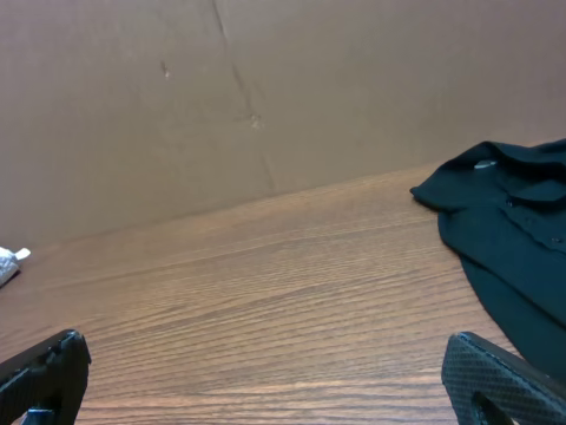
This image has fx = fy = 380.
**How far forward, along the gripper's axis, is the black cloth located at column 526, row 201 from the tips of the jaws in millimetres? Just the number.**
288

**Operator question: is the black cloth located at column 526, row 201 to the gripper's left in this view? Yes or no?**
no

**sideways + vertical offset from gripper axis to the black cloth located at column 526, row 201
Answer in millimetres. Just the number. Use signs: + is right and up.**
266, -81

